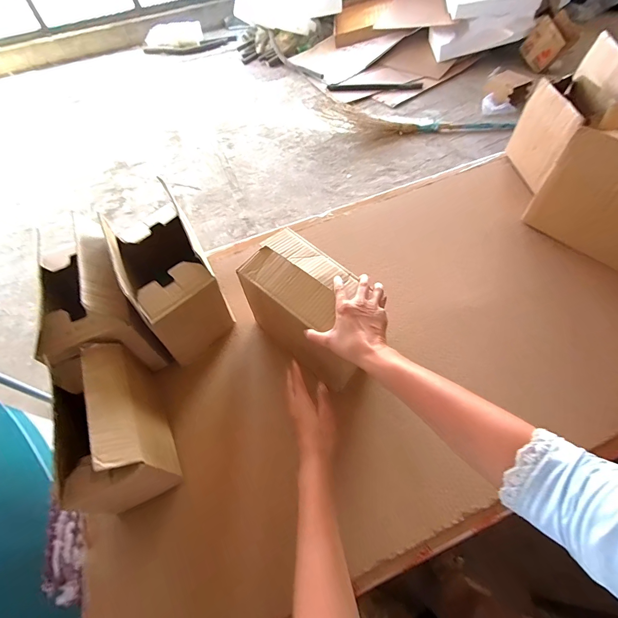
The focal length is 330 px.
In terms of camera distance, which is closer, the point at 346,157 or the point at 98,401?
the point at 98,401

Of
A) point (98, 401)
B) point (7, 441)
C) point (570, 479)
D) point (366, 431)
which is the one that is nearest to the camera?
point (570, 479)

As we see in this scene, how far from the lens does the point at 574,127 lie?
0.688 meters

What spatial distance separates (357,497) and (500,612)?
423 mm

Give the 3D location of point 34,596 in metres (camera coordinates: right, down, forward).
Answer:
(-0.572, 0.599, 0.685)

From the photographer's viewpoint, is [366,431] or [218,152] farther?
[218,152]

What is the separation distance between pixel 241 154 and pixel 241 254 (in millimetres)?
1895

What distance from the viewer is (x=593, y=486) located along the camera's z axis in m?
0.247

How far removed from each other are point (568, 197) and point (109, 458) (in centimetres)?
89.6

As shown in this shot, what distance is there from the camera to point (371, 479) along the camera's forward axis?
1.676 feet

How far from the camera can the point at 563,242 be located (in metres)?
0.719

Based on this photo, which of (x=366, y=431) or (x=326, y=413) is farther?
(x=366, y=431)

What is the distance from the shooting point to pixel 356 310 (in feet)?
1.467

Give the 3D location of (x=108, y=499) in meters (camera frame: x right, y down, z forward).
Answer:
(-0.257, 0.244, 0.422)

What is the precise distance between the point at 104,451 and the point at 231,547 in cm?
25.1

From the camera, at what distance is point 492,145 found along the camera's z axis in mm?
2219

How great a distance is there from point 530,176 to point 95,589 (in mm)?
1154

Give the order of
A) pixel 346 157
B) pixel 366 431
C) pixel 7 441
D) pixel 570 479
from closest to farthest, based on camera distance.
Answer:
pixel 570 479
pixel 366 431
pixel 7 441
pixel 346 157

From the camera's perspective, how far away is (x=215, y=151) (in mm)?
2396

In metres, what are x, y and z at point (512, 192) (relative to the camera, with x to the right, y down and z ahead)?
(0.510, -0.293, 0.825)

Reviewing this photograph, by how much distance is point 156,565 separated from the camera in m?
0.458

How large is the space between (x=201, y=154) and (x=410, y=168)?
1468mm

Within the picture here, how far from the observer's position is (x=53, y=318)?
487 millimetres
